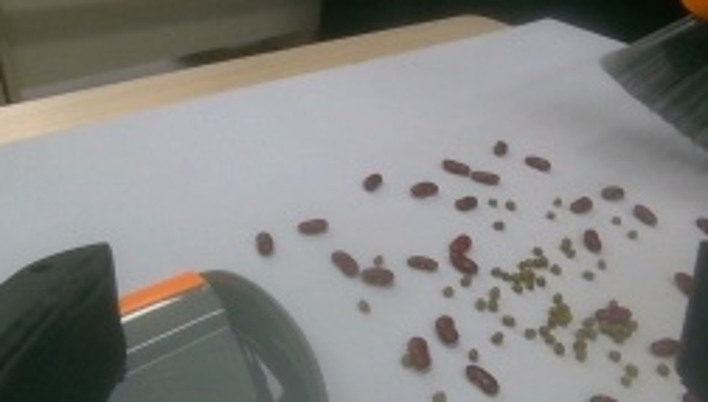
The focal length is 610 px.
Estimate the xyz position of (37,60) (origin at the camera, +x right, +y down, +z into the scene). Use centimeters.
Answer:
(-71.3, -31.6, 136.8)

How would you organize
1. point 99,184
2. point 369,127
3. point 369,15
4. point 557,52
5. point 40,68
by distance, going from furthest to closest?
point 369,15 > point 40,68 > point 557,52 > point 369,127 > point 99,184

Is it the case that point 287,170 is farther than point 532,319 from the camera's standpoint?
Yes

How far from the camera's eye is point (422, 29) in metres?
0.672

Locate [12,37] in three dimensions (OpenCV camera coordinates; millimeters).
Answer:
(-739, -352, 1313)

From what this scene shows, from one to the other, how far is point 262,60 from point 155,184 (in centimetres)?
26.0

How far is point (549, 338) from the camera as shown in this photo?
257mm

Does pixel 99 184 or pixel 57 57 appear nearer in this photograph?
pixel 99 184

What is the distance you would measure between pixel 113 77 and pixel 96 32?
0.116 m

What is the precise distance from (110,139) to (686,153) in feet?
1.256

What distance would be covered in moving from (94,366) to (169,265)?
8.01 inches

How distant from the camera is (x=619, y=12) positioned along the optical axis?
964 mm

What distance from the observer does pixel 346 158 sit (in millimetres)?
378

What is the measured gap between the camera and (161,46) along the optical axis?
5.059ft

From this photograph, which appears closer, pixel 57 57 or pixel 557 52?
pixel 557 52

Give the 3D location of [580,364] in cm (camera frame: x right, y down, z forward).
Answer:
(9.3, 6.7, 24.9)

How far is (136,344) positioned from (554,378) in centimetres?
16.4

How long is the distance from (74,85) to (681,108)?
1.393 metres

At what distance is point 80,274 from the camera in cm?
8.1

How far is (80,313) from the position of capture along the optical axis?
0.077 m

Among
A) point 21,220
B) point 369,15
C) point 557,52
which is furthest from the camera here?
point 369,15

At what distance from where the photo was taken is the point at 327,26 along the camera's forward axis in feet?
5.539

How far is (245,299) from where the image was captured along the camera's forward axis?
242 mm
